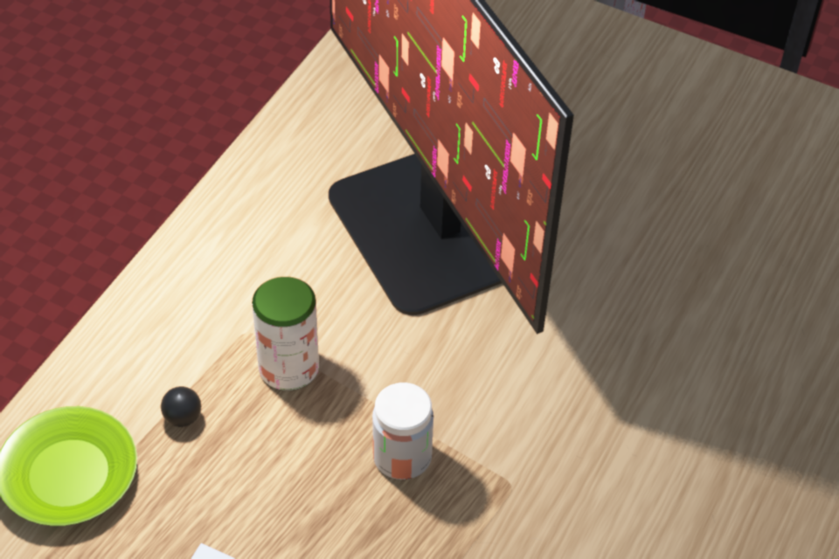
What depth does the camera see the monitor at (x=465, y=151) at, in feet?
5.3 feet
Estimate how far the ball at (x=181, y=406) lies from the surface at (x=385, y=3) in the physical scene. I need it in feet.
1.6 feet
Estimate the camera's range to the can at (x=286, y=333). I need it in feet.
5.2 feet
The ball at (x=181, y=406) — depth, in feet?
5.3 feet
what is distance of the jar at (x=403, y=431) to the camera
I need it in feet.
5.0 feet
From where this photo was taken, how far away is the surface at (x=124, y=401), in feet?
5.4 feet
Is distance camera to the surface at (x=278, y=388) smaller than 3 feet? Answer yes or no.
no
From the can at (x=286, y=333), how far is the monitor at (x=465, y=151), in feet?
0.9 feet
